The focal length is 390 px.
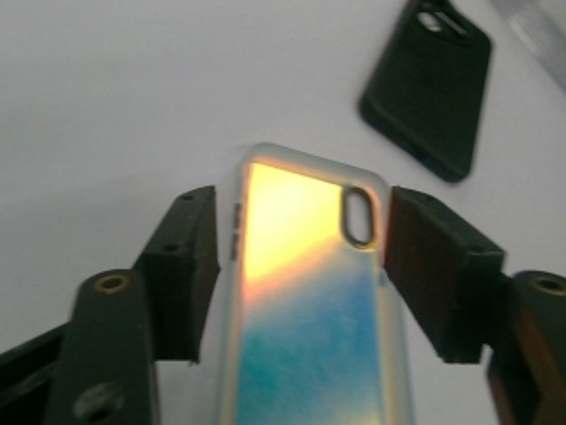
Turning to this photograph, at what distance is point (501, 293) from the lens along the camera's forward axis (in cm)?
7.6

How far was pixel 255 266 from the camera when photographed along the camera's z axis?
15.4 cm

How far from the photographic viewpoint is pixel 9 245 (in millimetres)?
119

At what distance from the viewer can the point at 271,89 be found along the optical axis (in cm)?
19.8

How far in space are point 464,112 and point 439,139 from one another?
1.51 inches

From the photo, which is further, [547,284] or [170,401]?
[170,401]

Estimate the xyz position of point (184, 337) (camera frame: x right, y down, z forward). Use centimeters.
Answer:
(-2.0, 2.6, 7.8)

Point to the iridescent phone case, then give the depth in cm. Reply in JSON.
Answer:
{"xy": [313, 300], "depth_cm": 15.9}

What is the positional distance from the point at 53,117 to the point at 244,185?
7.9cm

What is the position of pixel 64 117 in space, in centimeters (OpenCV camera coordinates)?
(-8.5, -3.7, 14.4)

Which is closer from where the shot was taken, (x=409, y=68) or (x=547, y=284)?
(x=547, y=284)

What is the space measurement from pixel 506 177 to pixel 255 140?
0.18 meters

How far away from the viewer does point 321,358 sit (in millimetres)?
150

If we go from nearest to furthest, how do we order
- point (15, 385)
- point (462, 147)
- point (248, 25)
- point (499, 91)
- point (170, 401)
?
point (15, 385) → point (170, 401) → point (248, 25) → point (462, 147) → point (499, 91)

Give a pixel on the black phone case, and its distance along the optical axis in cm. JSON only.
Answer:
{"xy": [428, 87], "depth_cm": 24.2}

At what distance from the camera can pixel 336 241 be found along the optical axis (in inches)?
6.92

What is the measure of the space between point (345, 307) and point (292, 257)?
0.03 m

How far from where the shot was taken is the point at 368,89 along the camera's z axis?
218mm

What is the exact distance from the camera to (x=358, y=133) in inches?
8.34
